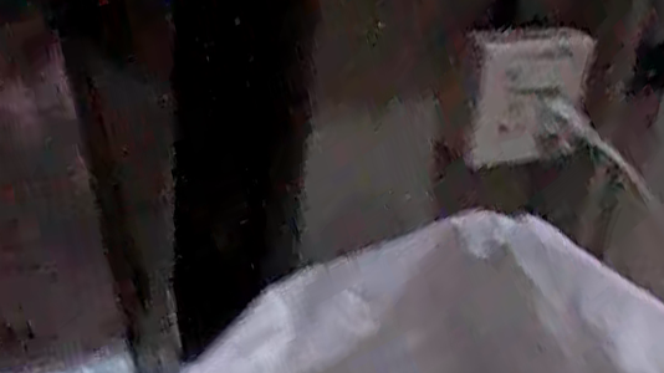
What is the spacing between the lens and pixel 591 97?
1.856 ft

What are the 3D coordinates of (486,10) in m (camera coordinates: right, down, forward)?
(0.091, -0.104, 0.488)

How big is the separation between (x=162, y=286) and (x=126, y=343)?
0.246ft

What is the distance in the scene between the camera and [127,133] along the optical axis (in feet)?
1.492

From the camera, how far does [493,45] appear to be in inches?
19.96

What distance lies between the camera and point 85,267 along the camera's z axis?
60.6cm

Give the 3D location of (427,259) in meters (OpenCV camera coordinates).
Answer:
(0.054, 0.041, 0.464)

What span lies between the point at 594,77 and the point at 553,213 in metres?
0.108

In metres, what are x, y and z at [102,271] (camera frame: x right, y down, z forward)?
(-0.175, 0.065, 0.615)

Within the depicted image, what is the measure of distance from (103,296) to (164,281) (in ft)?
0.162

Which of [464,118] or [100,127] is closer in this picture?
[100,127]

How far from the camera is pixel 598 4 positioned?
1.715 feet

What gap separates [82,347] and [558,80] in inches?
17.05

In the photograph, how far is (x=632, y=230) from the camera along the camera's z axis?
624mm

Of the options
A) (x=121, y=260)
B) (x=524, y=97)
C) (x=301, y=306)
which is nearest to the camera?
(x=301, y=306)

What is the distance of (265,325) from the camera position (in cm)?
49.4

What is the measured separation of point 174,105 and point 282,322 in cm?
14.7

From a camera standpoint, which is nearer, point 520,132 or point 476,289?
point 476,289

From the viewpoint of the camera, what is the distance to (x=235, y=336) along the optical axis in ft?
1.623

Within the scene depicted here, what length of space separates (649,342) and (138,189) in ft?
1.062

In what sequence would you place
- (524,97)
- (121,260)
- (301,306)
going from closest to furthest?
(301,306)
(524,97)
(121,260)

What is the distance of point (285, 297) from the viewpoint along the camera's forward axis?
1.625ft

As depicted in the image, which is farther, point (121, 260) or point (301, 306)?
point (121, 260)
